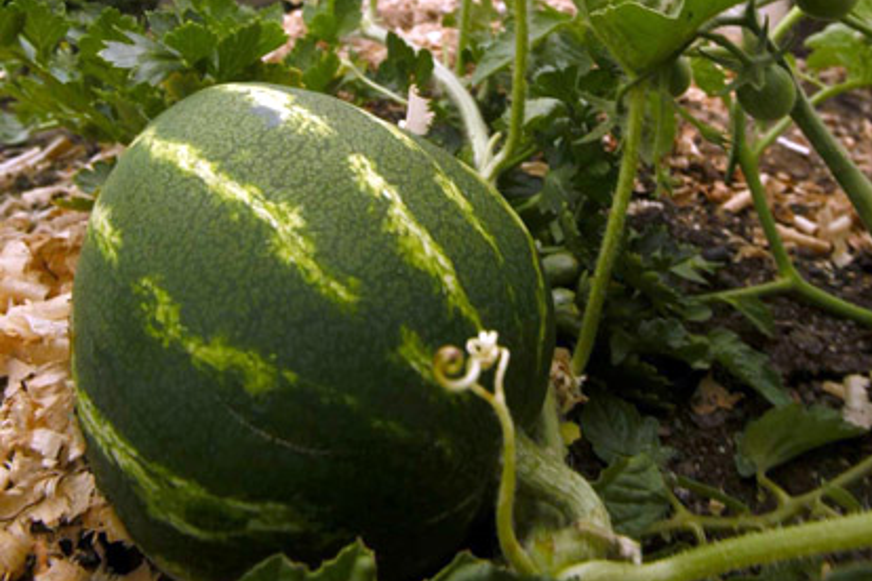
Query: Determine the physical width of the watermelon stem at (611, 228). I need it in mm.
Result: Around 8mm
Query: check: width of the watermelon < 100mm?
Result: No
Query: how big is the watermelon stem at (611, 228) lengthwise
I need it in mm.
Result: Around 153mm
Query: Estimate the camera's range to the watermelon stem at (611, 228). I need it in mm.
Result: Around 662mm
